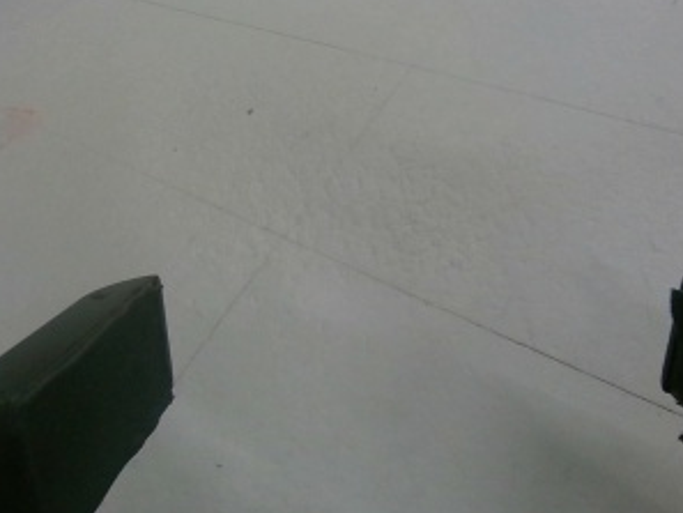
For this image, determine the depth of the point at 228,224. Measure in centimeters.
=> 18.3 centimeters
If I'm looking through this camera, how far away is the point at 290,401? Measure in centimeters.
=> 14.5 centimeters
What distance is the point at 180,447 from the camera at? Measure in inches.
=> 5.7 inches
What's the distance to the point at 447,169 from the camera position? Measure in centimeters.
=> 17.7 centimeters
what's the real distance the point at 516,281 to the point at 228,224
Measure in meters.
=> 0.101 meters
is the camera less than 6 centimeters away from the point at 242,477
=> no
